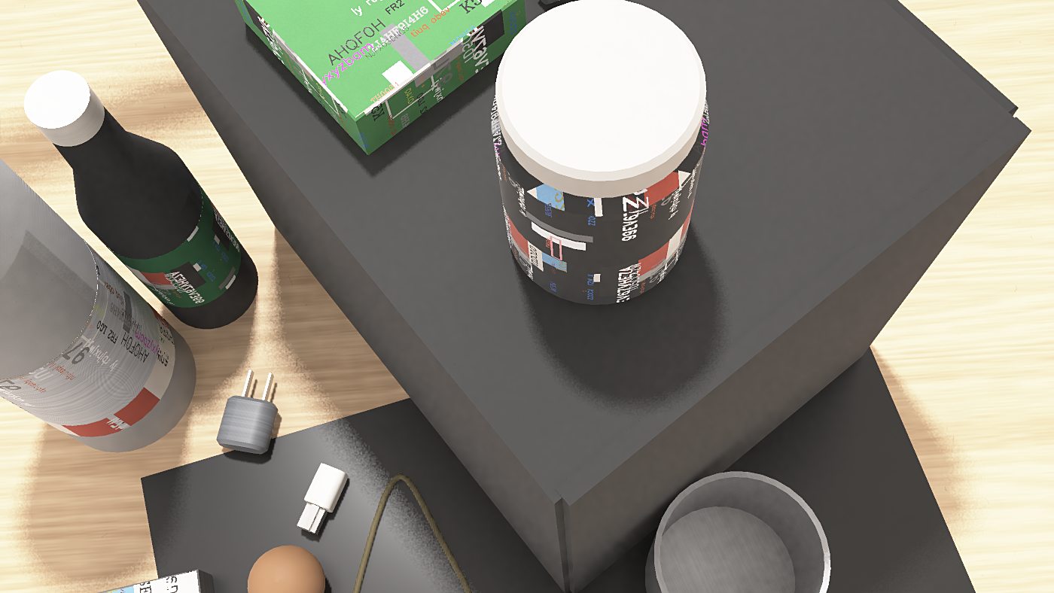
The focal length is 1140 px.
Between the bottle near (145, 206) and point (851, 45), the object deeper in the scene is the bottle near (145, 206).
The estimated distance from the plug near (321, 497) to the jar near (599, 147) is 39.9 cm.
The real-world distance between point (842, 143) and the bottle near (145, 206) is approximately 34.5 cm.
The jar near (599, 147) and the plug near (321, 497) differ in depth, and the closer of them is the jar.
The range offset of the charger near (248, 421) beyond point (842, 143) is 24.1 cm.
